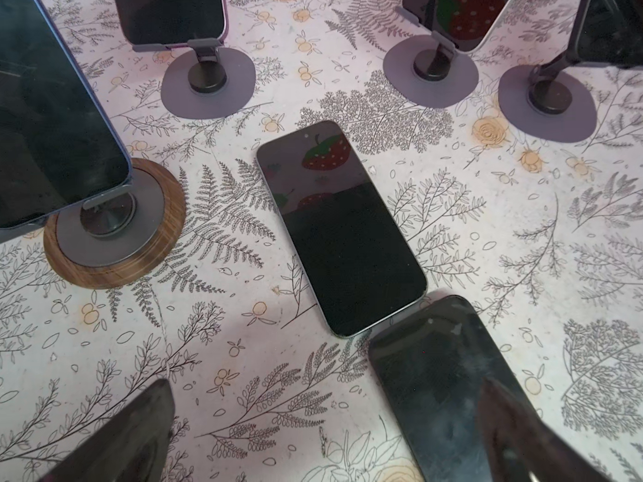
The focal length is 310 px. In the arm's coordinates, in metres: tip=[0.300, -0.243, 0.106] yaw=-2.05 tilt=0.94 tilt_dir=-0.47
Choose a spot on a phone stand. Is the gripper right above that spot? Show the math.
Phone stand: at (547, 102)
Where the gripper would land: (323, 394)
Gap right in the picture: about 0.193 m
Gap up in the picture: about 0.206 m
Picture right, in the arm's axes = (cos(yaw), sin(yaw)) = (cos(-2.05), sin(-2.05)) = (-0.461, -0.887)
Picture up, in the arm's axes = (-sin(yaw), cos(yaw)) = (0.887, -0.461)
Move = gap right * picture right + gap up * picture up = 0.193 * (-0.461, -0.887) + 0.206 * (0.887, -0.461) = (0.094, -0.266) m
New position = tip + move = (0.300, -0.243) + (0.094, -0.266) = (0.394, -0.509) m
Distance to move = sqrt(0.094^2 + (-0.266)^2) = 0.282 m
Lined up (within 0.02 m)? 0.282 >= 0.02, so no
